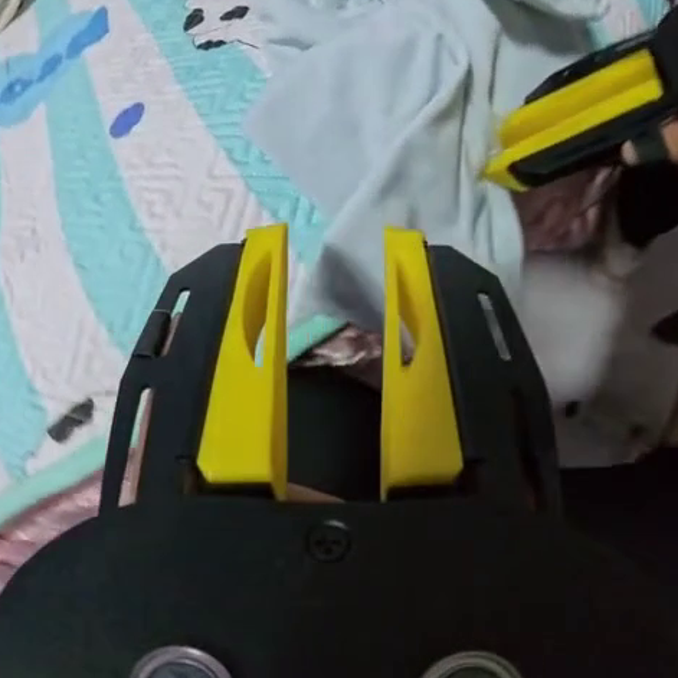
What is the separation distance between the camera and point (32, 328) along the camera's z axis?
0.324m

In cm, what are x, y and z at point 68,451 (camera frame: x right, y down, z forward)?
(-23.7, 11.4, 31.6)

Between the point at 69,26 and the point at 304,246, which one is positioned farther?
the point at 69,26

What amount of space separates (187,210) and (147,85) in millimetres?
180

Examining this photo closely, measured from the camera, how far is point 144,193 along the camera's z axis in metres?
0.319

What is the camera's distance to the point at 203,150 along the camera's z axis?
1.042 feet

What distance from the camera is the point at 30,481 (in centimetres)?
32.4

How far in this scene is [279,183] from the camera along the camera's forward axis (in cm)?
30.4

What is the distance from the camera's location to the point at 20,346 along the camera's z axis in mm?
324

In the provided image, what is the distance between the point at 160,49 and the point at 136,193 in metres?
0.199

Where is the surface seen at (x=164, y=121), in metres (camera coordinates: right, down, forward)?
(-0.172, -0.201, 0.330)

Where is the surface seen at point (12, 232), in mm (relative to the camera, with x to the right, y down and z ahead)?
(-353, -90, 341)

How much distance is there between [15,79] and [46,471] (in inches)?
20.84

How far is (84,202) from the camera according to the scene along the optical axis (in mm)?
330

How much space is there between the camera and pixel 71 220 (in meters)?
0.330

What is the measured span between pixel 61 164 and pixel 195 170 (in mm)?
179

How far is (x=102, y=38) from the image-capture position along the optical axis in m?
0.373

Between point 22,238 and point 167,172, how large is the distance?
0.615 feet

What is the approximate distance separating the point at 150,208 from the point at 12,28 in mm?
580
